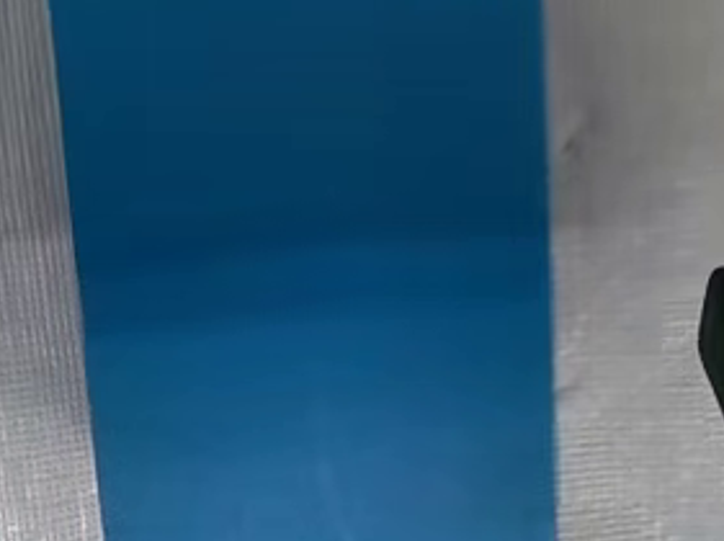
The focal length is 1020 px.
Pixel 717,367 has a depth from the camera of 11.1 cm.
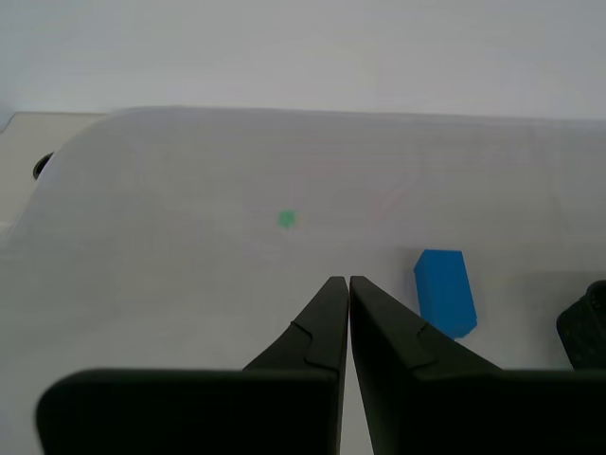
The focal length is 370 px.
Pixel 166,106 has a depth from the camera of 52.4 cm.
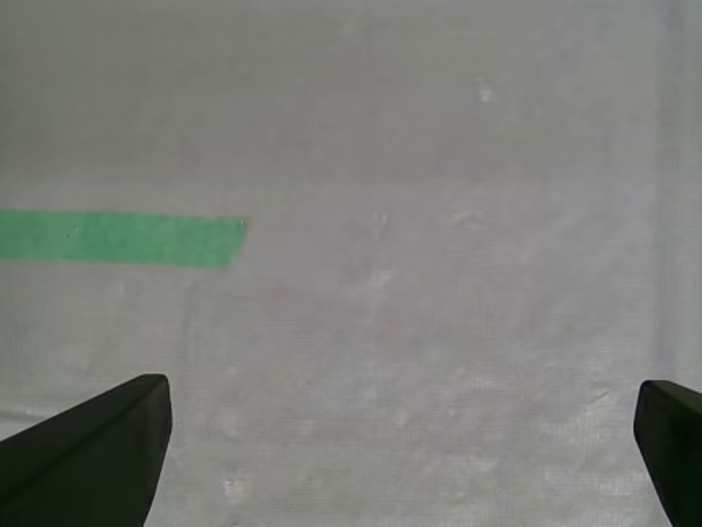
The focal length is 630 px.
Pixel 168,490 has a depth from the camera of 23.8 cm.
